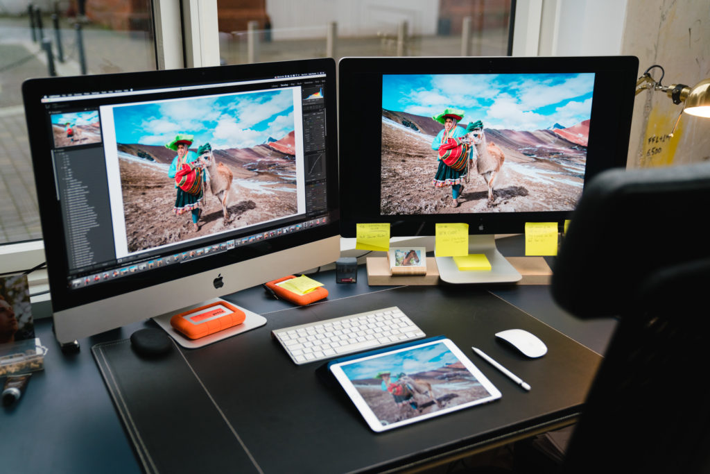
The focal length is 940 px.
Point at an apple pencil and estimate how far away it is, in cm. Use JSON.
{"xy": [501, 368], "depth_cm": 170.2}
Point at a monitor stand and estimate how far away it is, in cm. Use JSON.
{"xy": [479, 275], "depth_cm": 204.4}
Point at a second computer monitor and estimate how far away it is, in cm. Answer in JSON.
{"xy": [477, 138], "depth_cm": 195.8}
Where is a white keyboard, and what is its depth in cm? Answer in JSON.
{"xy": [347, 334], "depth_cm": 180.0}
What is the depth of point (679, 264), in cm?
105.8
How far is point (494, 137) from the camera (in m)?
1.961
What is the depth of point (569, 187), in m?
2.020
